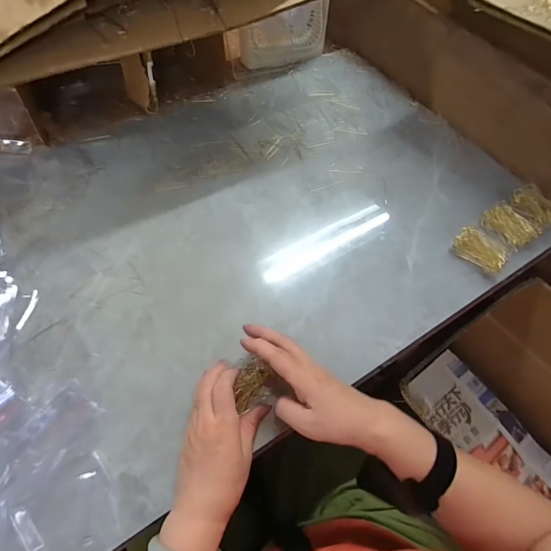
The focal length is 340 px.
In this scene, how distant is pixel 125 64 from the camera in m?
0.591

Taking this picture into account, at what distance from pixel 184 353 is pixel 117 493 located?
0.150 m

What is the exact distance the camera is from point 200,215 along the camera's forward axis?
52.5 centimetres

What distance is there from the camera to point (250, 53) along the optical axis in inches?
29.66

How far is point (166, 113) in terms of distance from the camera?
645mm

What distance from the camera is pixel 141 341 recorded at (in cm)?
43.2

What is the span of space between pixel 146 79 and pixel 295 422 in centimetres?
61.1

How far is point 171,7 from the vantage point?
17.37 inches

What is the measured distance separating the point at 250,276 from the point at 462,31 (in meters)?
0.539

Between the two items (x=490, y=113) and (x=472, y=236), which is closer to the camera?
(x=472, y=236)

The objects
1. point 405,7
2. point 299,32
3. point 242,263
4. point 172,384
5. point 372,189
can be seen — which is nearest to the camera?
point 172,384

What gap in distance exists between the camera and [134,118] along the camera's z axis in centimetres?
65.3

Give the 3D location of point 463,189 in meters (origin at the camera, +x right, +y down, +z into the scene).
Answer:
(0.312, -0.144, 0.559)

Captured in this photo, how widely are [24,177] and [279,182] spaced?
0.410 metres

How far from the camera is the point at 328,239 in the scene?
51.2cm

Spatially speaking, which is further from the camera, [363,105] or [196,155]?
[363,105]

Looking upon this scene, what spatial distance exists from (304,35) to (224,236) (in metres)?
0.545

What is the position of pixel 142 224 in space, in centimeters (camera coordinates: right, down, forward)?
(-20.0, -7.7, 51.6)

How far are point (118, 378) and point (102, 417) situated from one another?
0.043 metres

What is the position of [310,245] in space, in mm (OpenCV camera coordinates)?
(52, -46, 505)

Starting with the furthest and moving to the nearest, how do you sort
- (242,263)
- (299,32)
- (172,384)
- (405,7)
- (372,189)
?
(299,32), (405,7), (372,189), (242,263), (172,384)

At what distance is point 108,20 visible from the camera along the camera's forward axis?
42.6 cm

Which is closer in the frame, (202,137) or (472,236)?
(472,236)
